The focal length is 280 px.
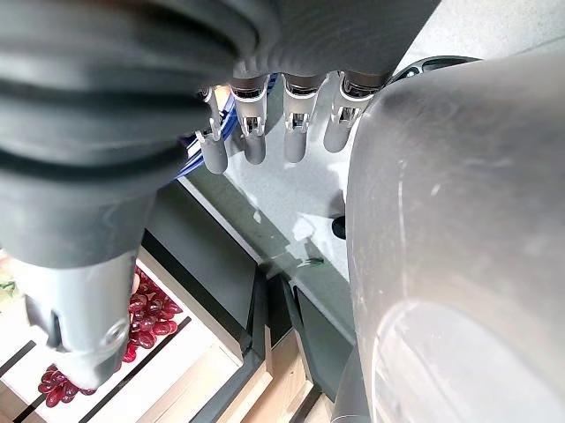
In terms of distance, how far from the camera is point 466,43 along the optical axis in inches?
20.80

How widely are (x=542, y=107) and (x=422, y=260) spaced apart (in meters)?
0.04

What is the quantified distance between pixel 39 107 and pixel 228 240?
32.12 inches

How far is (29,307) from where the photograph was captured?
6.4cm

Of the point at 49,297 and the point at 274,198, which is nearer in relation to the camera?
the point at 49,297

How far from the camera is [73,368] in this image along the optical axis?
77 millimetres

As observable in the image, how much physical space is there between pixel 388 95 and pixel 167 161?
9.9 centimetres

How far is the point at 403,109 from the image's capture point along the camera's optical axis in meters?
0.09

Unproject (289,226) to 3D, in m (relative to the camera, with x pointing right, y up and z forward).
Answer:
(0.059, -0.001, 0.764)

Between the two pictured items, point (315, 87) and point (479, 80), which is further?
point (315, 87)

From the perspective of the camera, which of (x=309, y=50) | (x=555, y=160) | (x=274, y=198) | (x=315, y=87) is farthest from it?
(x=274, y=198)

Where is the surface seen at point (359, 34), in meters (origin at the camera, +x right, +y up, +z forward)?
(0.025, 0.052, 0.076)

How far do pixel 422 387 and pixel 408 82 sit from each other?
3.81 inches

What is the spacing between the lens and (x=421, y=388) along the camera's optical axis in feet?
0.22

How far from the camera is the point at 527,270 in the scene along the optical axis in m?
0.07

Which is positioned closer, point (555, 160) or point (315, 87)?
point (555, 160)

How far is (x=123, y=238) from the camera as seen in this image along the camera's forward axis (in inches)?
2.45

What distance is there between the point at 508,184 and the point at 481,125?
0.02 metres

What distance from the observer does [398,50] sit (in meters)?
0.09

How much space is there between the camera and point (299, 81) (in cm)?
12.5

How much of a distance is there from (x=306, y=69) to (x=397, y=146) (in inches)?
1.43

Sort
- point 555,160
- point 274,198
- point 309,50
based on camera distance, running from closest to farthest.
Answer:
point 555,160 → point 309,50 → point 274,198

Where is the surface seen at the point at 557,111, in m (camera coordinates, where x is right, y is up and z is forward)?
(0.064, 0.025, 0.061)
